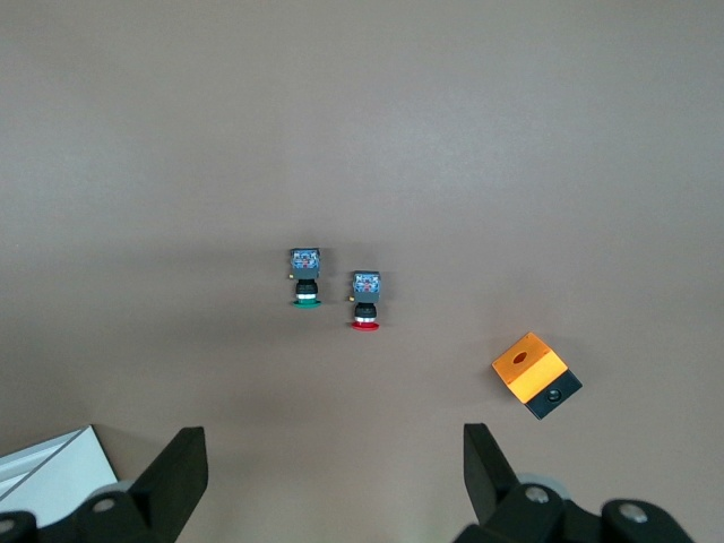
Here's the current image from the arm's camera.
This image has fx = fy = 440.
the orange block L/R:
right
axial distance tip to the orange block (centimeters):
37.2
